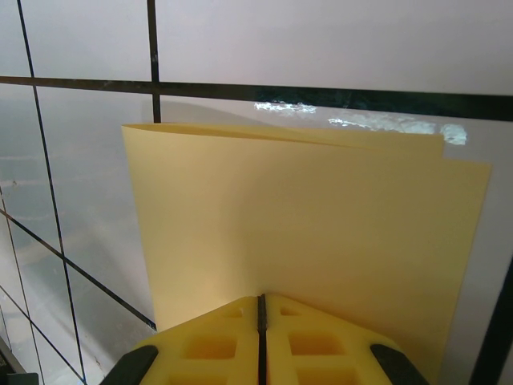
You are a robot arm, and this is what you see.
[request] Work out how much the end effector should move sideways and vertically to point at the sheet located at (304, 224). Report lengths in mm. Answer in a sentence.
[reply] The move is 10 mm right and 31 mm up.
